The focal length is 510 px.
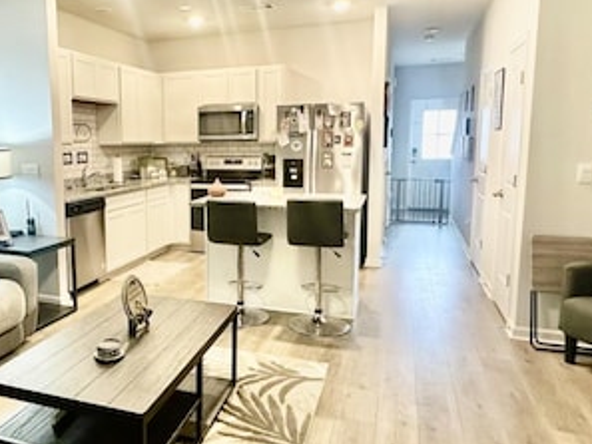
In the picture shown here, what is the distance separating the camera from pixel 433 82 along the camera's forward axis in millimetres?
9988

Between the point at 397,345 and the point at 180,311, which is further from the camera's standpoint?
the point at 397,345

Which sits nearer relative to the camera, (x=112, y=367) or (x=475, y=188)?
(x=112, y=367)

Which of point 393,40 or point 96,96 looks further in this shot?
point 393,40

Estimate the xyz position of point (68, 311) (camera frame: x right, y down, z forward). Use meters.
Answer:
(-1.86, 0.74, 3.88)

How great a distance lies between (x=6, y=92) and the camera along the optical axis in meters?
3.84

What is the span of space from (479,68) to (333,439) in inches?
204

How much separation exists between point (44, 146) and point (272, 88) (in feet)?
9.66

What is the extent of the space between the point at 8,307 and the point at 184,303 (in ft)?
3.74

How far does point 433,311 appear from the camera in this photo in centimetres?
459

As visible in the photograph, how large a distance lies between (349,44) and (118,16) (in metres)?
2.68

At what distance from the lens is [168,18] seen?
5.49m

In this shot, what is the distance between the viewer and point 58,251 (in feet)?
12.9

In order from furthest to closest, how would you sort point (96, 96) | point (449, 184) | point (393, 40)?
1. point (449, 184)
2. point (393, 40)
3. point (96, 96)

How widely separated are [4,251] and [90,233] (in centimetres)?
117

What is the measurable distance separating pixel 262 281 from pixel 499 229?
6.70ft

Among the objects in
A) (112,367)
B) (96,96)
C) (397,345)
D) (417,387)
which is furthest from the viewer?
(96,96)

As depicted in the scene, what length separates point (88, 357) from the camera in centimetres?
207

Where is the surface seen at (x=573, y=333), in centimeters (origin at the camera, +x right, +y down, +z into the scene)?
(157, 66, 356)

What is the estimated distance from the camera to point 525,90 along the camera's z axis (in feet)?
13.1

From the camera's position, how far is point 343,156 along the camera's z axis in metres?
5.32

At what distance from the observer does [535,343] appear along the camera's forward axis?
12.9 ft

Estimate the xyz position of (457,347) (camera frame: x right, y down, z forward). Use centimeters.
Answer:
(101, 84, 384)
